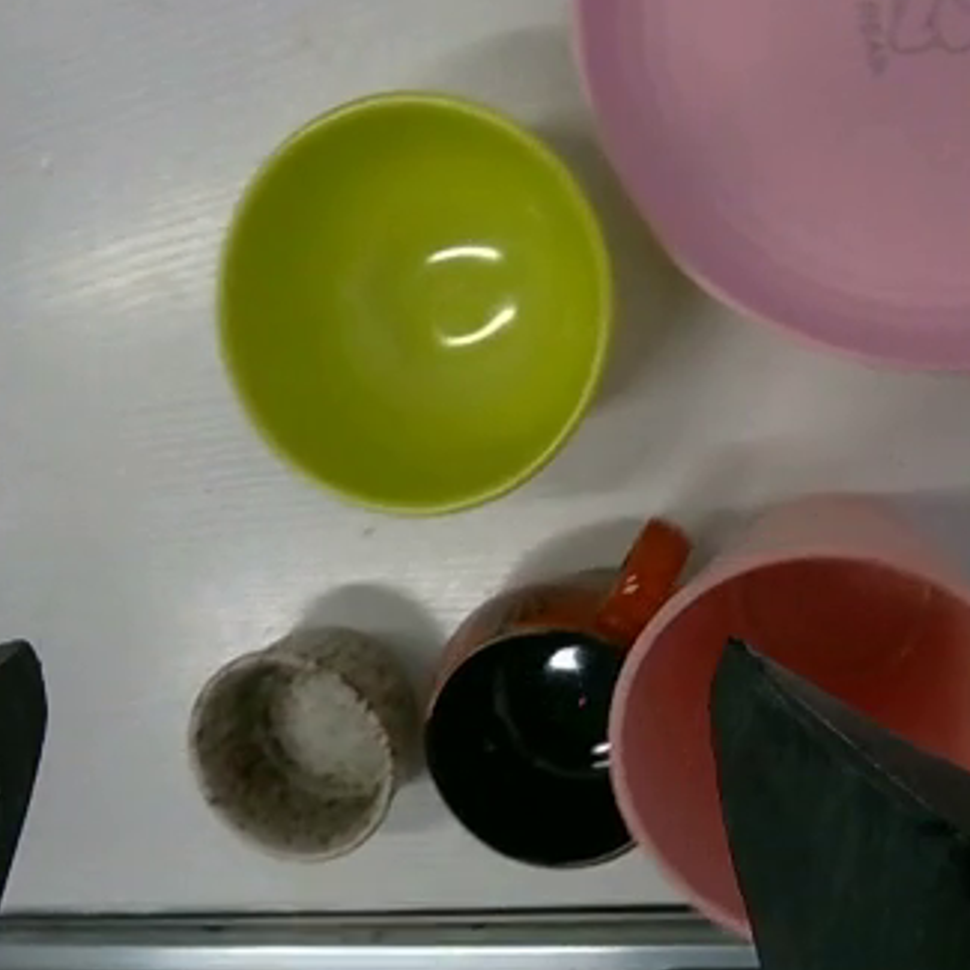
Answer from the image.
If the gripper and the cup were listed in the camera's left-to-right order, would the cup come last?
Options: no | yes

yes

Where would you grab the cup, its left or right side, to pull it in toward the middle of the image?
Options: left | right

left

